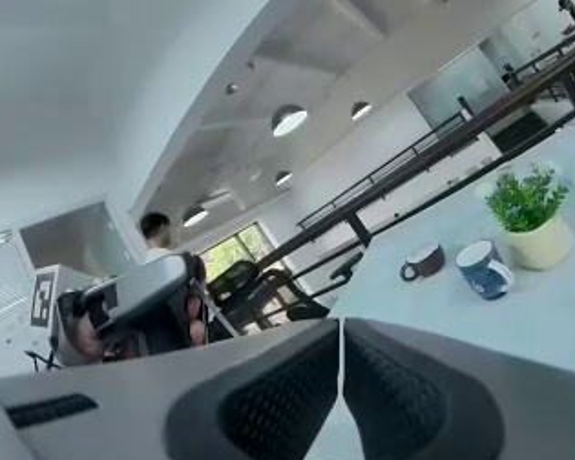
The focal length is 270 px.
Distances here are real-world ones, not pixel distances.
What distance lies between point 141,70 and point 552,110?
6.377m

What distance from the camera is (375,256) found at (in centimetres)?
116.0

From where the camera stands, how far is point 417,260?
0.674 meters

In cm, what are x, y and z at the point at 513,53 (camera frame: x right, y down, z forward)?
(520.3, -396.5, 418.2)

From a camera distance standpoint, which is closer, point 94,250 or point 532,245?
point 532,245

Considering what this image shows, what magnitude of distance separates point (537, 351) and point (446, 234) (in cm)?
58.2

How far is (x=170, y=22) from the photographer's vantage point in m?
1.741

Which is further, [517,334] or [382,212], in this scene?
[382,212]

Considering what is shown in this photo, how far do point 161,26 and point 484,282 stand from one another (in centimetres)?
260.6

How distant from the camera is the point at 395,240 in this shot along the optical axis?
44.93 inches

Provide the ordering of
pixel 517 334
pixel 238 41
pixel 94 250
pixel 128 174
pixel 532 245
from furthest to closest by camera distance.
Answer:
1. pixel 94 250
2. pixel 128 174
3. pixel 238 41
4. pixel 532 245
5. pixel 517 334

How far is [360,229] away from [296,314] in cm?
62.0

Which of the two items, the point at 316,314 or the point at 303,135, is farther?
the point at 303,135

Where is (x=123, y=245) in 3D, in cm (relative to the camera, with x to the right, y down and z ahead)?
(-167.0, 19.9, 271.9)

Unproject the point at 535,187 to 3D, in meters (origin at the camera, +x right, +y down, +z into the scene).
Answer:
(0.433, -0.058, 0.361)

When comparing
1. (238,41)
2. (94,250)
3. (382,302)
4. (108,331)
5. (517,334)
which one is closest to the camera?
(108,331)

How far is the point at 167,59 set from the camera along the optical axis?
187.7cm

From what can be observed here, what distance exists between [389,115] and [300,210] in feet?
10.681

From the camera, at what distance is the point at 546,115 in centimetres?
358.1

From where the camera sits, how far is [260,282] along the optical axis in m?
1.775

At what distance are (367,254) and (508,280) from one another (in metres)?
0.873

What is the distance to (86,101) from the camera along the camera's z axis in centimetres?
262.6

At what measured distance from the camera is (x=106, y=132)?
107.54 inches
